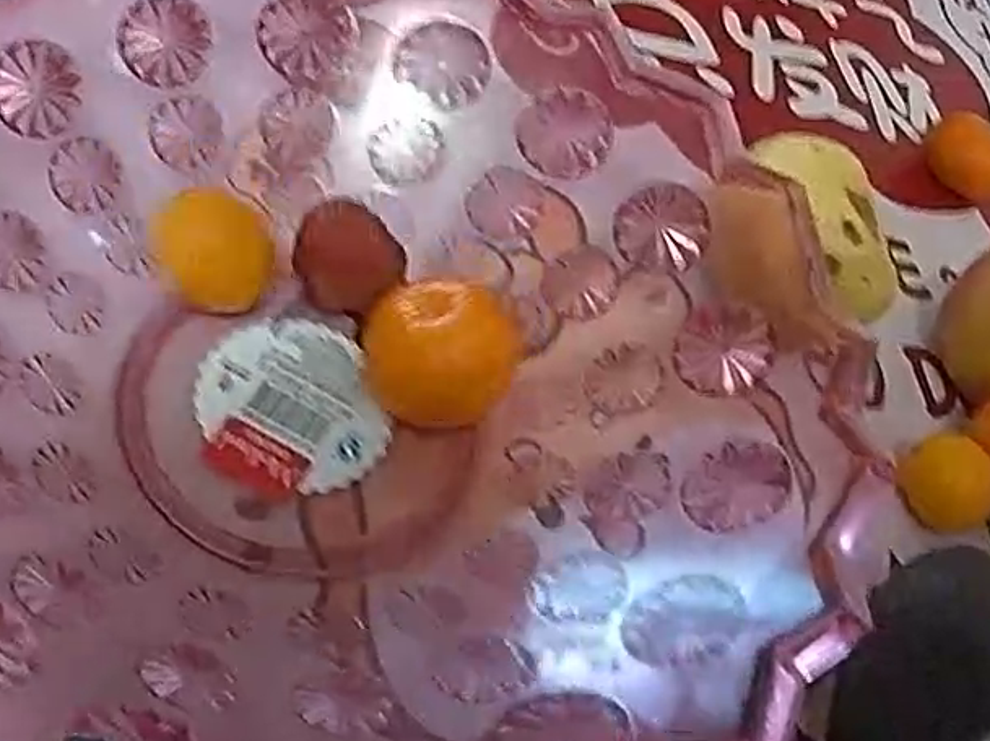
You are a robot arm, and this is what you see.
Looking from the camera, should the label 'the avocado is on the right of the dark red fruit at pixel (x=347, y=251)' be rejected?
no
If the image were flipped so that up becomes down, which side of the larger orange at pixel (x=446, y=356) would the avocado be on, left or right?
right
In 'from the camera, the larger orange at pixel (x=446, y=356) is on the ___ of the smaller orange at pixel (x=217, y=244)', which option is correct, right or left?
right
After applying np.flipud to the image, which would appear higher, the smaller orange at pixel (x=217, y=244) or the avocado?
the avocado
